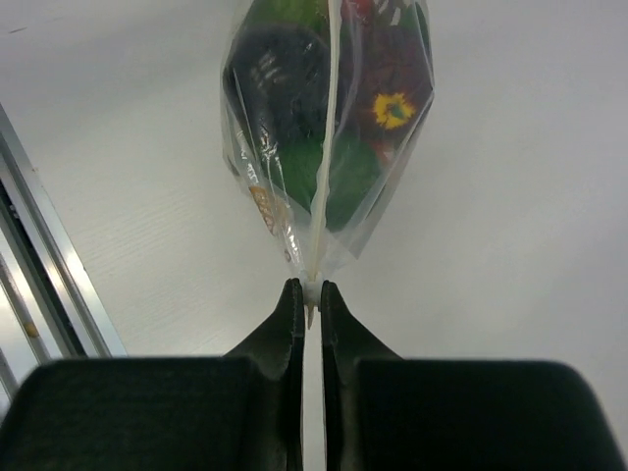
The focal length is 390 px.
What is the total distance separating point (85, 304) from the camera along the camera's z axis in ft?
1.084

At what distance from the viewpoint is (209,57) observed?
1.268 feet

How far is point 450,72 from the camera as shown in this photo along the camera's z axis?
425 millimetres

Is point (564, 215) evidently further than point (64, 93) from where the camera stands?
Yes

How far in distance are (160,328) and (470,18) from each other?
0.472 metres

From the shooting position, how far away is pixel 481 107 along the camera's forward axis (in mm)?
423

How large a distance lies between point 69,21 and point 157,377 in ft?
1.535

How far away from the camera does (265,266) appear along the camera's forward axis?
0.358m

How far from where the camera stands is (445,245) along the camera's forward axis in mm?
387

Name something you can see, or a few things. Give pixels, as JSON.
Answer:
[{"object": "food", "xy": [330, 97]}, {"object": "zipper", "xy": [330, 128]}]

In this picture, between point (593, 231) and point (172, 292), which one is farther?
point (593, 231)

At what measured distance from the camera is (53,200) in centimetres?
34.1

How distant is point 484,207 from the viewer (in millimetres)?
402

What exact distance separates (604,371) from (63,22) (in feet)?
2.114

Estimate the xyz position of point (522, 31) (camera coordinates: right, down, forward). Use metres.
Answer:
(0.242, -0.246, 0.449)

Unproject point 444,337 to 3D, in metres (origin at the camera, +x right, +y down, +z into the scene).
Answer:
(0.123, 0.094, 0.370)

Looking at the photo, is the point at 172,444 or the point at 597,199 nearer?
the point at 172,444

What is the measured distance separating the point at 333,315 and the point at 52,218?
33.6cm
